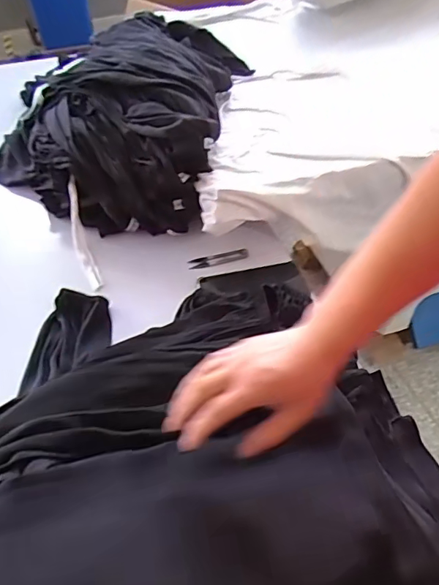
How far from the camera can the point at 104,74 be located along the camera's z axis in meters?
0.864

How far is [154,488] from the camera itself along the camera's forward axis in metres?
0.462

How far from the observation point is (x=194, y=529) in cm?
42.7

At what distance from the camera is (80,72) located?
90.9 centimetres

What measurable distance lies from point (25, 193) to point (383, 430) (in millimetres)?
810

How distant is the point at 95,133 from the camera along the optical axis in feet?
2.720

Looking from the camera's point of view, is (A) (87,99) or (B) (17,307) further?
(B) (17,307)

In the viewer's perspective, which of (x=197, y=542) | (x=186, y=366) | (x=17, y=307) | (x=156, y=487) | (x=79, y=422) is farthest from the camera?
(x=17, y=307)

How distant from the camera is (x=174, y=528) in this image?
426 millimetres

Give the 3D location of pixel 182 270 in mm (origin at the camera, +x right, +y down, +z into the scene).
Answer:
(-62, -37, 798)

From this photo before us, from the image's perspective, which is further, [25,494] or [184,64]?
[184,64]

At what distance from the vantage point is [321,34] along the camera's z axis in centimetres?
126.4

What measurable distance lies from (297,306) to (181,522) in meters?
0.321

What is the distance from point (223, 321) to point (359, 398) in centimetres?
19.5

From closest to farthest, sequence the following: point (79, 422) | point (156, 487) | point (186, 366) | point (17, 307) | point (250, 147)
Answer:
point (156, 487) → point (79, 422) → point (186, 366) → point (250, 147) → point (17, 307)

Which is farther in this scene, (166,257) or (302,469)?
(166,257)

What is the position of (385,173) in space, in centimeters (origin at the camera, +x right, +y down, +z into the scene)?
(27.3, -19.6, 78.9)

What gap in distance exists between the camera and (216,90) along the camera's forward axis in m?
0.959

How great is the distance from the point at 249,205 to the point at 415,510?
0.461 m

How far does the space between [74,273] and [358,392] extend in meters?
1.096

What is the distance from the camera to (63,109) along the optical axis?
91.7 cm

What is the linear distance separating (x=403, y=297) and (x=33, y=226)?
115.4 cm

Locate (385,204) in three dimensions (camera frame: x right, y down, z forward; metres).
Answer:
(0.279, -0.148, 0.807)
